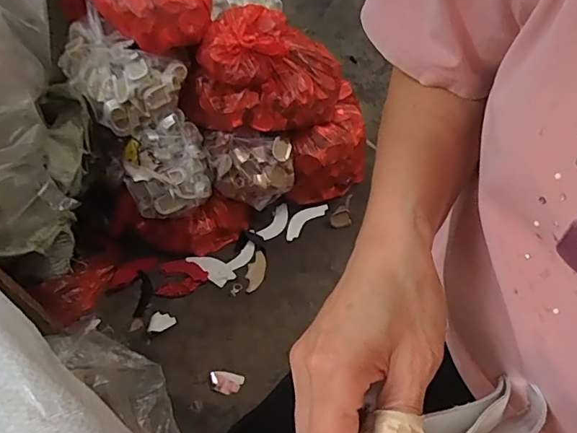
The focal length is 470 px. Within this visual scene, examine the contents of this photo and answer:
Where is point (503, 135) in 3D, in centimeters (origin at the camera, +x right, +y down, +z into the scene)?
(10.6, -4.0, 22.2)

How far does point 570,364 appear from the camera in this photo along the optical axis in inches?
8.34

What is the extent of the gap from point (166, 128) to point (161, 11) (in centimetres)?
22.3

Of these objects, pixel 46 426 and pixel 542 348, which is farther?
pixel 46 426

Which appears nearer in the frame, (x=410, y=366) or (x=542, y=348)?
(x=410, y=366)

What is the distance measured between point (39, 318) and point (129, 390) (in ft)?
0.650

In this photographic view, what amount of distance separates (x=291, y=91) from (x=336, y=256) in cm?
40.1

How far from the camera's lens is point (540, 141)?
7.61 inches

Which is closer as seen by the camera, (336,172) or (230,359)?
(230,359)

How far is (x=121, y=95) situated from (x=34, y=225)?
285mm

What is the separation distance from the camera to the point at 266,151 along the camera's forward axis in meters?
1.070

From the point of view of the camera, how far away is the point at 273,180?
42.39 inches

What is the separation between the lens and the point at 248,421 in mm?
471

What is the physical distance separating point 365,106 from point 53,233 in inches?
35.75

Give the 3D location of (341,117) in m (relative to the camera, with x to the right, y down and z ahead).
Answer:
(0.135, -0.246, 1.165)

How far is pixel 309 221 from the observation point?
3.900ft

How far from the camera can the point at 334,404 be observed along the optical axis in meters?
0.186

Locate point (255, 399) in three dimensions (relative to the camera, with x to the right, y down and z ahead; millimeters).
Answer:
(-63, 367, 953)

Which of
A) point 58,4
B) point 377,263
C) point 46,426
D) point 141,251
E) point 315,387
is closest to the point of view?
point 315,387

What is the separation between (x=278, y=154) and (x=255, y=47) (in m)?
0.234

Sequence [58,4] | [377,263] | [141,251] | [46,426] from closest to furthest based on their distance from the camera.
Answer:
[377,263] < [46,426] < [58,4] < [141,251]

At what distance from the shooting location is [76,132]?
3.174ft

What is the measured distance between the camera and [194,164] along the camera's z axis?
3.454 feet
